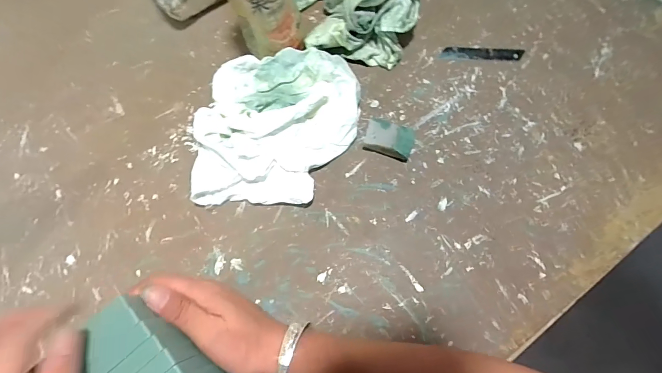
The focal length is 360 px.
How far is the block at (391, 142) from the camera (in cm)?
40.1
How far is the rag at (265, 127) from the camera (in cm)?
40.5
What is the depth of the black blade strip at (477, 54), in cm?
44.2
